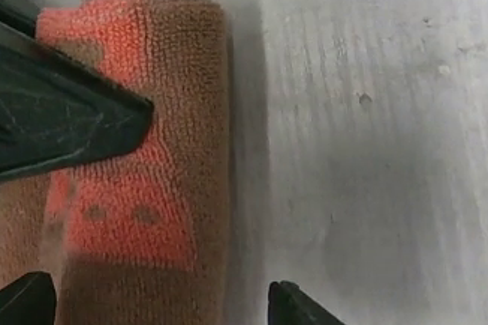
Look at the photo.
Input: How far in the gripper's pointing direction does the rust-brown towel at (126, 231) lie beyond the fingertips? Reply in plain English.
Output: Along where the gripper points, the separation between its tips and the rust-brown towel at (126, 231) is 1.2 cm.
